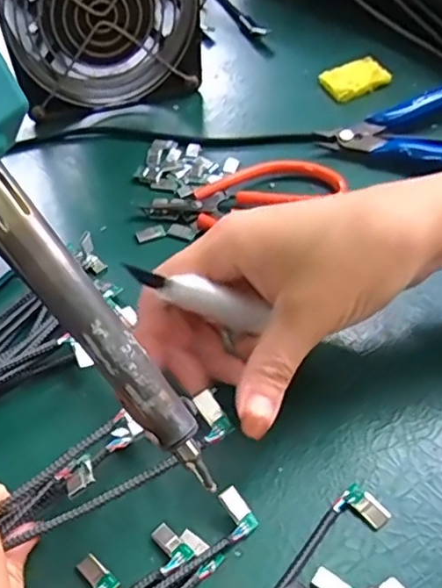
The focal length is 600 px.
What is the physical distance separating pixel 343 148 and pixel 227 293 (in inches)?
6.86

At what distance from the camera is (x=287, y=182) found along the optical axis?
14.54 inches

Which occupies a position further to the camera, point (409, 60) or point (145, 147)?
point (409, 60)

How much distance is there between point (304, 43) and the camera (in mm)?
471

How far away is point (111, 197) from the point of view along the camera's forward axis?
1.220 ft

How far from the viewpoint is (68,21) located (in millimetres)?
377

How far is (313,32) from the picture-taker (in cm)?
48.1

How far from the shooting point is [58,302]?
0.15 m

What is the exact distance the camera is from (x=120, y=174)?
0.39m

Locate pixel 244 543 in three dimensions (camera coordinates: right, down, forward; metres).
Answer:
(0.009, 0.100, 0.231)

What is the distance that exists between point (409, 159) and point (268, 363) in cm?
19.2

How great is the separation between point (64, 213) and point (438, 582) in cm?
27.6

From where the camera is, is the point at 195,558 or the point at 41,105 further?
the point at 41,105

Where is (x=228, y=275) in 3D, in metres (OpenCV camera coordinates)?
(0.002, -0.006, 0.243)

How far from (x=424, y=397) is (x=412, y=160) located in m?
0.15

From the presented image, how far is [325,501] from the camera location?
0.801 ft

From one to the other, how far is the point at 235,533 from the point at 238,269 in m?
0.10

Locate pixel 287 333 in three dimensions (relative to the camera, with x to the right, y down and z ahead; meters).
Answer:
(0.024, 0.016, 0.232)

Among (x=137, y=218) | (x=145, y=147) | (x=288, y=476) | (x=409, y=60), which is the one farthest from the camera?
(x=409, y=60)

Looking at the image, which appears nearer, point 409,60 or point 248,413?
point 248,413

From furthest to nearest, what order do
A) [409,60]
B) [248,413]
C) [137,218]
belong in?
[409,60], [137,218], [248,413]

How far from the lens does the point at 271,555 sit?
228mm

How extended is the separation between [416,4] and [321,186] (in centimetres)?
16.8
